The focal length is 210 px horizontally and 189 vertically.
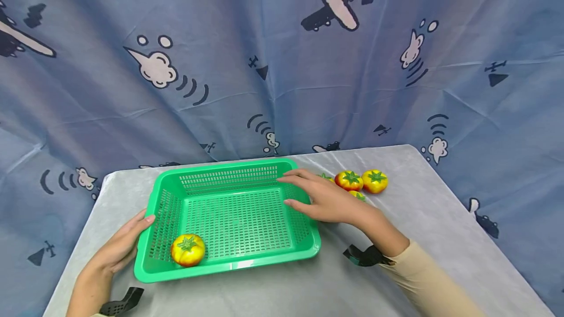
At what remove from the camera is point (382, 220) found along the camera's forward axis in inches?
13.13

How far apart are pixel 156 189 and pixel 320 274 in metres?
0.429

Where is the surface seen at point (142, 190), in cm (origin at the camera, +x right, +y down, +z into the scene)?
(-37.7, 10.1, 60.8)

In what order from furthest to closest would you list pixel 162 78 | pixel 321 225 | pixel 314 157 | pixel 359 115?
pixel 314 157 → pixel 359 115 → pixel 321 225 → pixel 162 78

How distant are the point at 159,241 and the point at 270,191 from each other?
0.292 m

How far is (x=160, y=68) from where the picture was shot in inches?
16.67

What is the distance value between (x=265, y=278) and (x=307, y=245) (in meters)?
0.136

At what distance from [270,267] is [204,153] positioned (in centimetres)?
39.2

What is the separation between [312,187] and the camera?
37.3 centimetres

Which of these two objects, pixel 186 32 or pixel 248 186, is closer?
pixel 186 32

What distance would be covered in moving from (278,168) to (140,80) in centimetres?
38.1

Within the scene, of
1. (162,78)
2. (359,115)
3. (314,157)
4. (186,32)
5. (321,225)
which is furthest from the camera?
(314,157)

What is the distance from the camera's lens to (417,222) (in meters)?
0.544

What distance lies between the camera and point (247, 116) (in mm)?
581

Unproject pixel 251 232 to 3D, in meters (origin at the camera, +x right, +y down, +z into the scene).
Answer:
(-0.053, 0.204, 0.524)

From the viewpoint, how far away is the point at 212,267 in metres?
0.377

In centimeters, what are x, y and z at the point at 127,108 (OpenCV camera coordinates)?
(-34.2, -13.0, 49.4)

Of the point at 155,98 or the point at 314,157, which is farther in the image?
the point at 314,157

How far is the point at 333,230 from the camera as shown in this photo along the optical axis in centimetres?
52.4

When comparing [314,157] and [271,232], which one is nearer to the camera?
[271,232]

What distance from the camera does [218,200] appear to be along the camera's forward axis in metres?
0.580

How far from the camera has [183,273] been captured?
37.4 cm

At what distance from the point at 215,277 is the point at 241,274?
55 mm
